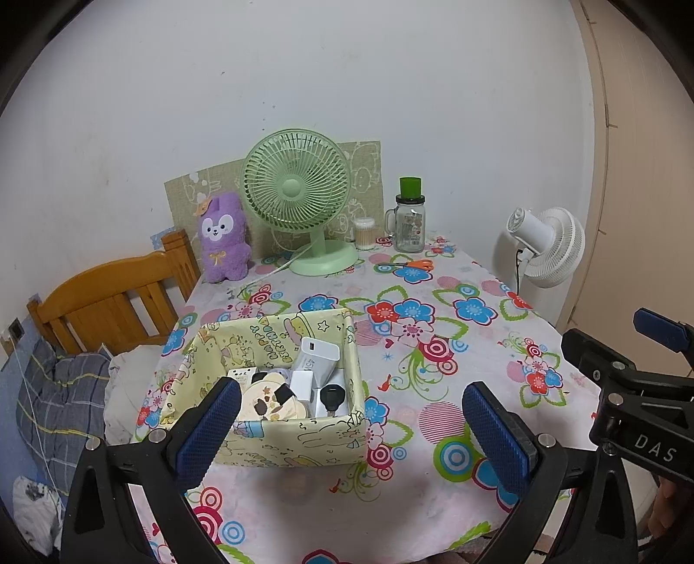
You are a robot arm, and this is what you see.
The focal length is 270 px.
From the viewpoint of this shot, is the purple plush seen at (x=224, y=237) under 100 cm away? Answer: Yes
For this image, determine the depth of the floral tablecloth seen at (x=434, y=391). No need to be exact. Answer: 13 in, roughly.
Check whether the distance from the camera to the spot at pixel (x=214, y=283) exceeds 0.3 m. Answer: Yes
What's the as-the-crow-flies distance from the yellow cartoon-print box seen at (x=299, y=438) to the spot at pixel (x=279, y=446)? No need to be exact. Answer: Just about 1 in.
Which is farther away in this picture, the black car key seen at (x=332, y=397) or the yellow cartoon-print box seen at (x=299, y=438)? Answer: That's the black car key.
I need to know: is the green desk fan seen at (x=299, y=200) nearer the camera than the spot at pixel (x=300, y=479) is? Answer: No
